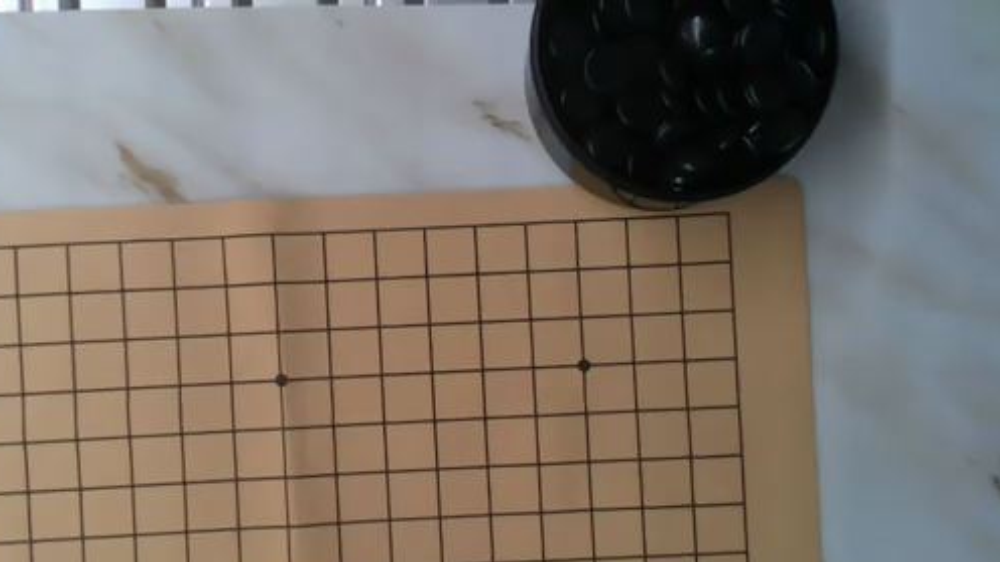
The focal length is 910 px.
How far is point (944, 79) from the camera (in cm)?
43.3
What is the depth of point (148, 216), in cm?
42.2
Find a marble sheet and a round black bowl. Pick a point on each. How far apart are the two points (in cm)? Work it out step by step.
Marble sheet: pixel (13, 111), depth ≈ 42.1 cm
Round black bowl: pixel (676, 83), depth ≈ 39.0 cm
Difference in the image plane ≈ 29.7 cm
Depth difference = 42.1 - 39.0 = 3.1 cm
Straight-line distance = √(difference in the image plane² + depth difference²) = √(29.7² + 3.1²) = 29.9 cm
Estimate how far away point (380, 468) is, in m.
0.42
